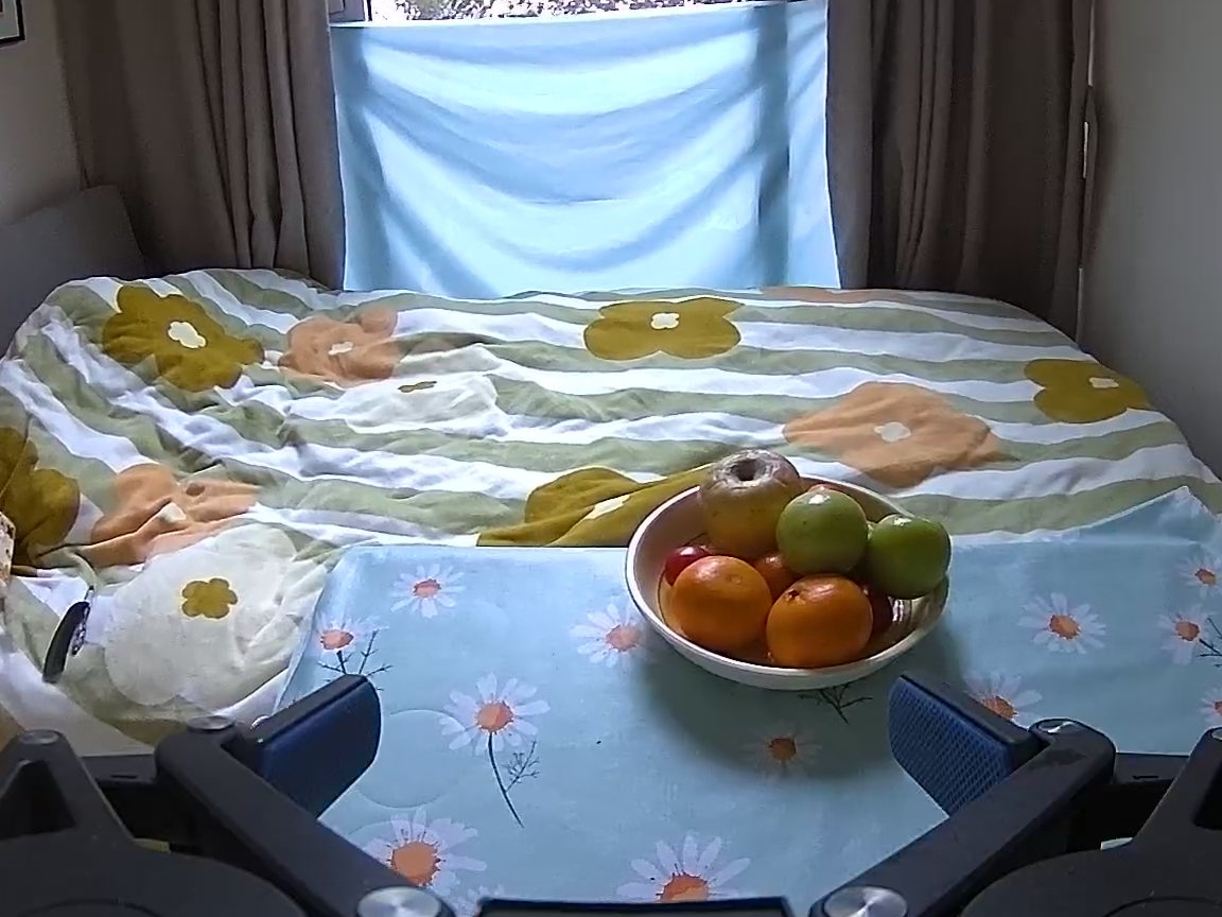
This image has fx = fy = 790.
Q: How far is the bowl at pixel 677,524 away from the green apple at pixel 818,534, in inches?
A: 4.8 inches
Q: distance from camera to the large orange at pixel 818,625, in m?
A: 0.408 metres
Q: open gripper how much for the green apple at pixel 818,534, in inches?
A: 2.1 inches
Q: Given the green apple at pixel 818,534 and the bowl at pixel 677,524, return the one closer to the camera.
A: The green apple
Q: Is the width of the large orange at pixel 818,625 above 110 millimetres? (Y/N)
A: N
